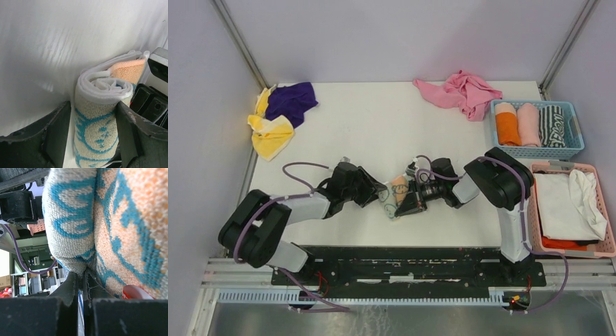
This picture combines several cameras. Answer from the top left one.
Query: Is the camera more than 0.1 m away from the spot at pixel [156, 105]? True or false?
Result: True
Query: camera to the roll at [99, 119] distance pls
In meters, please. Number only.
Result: 0.140
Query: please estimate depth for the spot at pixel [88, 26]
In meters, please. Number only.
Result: 0.129
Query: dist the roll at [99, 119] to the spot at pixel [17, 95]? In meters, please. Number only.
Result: 0.072
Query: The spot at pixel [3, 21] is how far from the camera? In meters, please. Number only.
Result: 0.086
